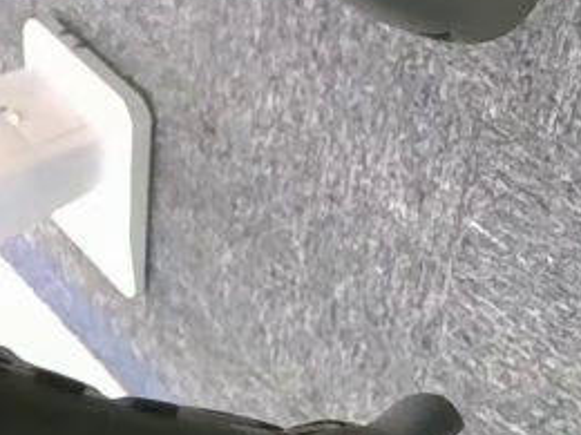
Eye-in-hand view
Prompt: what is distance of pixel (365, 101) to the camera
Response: 923 mm

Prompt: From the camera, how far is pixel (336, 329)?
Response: 1067 mm

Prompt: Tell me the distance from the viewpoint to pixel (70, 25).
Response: 1346 mm

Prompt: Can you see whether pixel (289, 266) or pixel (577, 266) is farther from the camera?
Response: pixel (289, 266)

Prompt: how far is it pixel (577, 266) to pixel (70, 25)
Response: 817 mm

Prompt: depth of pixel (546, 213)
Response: 774 mm

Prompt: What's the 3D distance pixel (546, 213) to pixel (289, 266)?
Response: 392 mm

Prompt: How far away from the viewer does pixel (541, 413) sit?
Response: 842 mm

